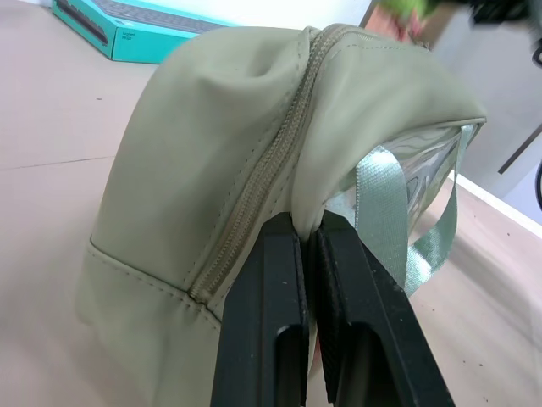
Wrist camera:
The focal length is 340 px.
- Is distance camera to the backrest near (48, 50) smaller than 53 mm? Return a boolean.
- not found
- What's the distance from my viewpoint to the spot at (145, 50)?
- about 454 mm
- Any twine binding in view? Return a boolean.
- false
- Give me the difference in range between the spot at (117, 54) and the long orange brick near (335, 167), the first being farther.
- not found
